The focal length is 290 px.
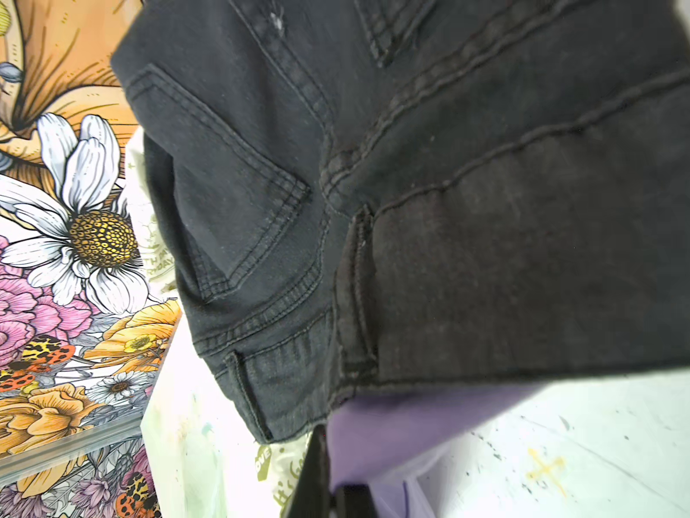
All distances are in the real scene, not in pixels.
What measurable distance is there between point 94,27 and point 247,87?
0.258 metres

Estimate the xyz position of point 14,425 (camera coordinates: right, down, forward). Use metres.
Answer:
(-0.675, 0.315, 0.542)

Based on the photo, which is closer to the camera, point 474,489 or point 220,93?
point 220,93

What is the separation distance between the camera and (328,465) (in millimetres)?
72

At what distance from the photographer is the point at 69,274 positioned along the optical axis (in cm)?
40.6

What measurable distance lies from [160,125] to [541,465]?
0.300 metres

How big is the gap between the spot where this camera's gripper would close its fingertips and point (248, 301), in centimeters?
11.6

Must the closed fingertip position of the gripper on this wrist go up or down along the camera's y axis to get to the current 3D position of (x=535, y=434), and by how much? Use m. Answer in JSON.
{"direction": "down", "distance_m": 0.048}

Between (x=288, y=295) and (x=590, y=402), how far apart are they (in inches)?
7.19

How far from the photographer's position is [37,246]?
1.174ft

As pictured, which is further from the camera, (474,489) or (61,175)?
(61,175)

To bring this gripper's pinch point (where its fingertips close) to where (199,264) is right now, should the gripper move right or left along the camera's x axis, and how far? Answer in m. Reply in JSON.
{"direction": "left", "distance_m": 0.095}

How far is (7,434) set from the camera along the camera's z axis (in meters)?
0.546

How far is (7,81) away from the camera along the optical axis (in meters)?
0.258

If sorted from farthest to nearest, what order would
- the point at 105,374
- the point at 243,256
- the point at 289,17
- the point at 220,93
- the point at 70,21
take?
the point at 105,374
the point at 70,21
the point at 243,256
the point at 220,93
the point at 289,17

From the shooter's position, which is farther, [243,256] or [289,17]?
[243,256]

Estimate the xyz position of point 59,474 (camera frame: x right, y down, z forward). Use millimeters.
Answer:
(-691, 484, 640)

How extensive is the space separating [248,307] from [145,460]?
35.10 inches

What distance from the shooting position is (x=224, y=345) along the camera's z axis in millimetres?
195

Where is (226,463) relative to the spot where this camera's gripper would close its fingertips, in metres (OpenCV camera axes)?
(-0.186, 0.252, 0.351)

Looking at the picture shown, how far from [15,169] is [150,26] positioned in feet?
0.936

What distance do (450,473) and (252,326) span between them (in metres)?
0.181

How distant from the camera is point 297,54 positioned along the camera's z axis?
128 millimetres

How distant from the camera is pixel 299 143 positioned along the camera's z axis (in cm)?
14.5

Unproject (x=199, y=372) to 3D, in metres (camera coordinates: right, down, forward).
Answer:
(-0.264, 0.192, 0.501)

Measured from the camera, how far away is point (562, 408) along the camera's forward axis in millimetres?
175

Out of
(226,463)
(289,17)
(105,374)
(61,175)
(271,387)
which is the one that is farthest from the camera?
(105,374)
